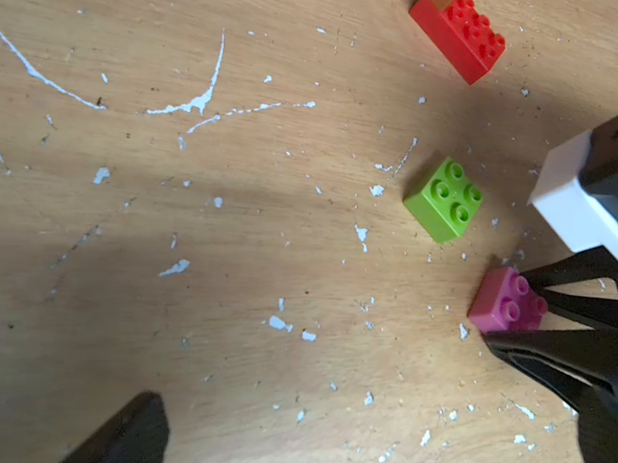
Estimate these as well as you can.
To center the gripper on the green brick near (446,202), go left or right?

Right

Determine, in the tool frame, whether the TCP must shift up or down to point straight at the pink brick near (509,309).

Down

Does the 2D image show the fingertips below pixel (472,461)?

No

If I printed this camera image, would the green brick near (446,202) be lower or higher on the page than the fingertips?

Higher

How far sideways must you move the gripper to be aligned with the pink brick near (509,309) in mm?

78 mm right

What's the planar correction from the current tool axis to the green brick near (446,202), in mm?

46 mm right, 30 mm down

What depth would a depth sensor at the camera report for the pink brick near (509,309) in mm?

224 mm

